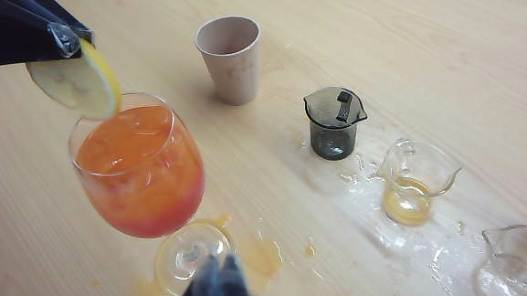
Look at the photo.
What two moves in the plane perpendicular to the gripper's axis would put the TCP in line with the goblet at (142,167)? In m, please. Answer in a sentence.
Aligning the claw with the goblet at (142,167) in the gripper's own frame takes 0.064 m to the left and 0.079 m down.
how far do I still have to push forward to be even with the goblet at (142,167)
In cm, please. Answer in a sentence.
The approach depth from the fingertips to the goblet at (142,167) is about 12.4 cm.
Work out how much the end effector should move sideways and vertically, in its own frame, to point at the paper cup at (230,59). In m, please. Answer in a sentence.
The in-plane displacement from the gripper axis to the paper cup at (230,59) amounts to 0.032 m to the left and 0.121 m down.
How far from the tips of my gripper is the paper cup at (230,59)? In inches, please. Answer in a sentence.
Right now, the paper cup at (230,59) is 14.8 in from the gripper tips.
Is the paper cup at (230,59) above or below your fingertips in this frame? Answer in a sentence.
The paper cup at (230,59) appears above the fingertips in the frame.
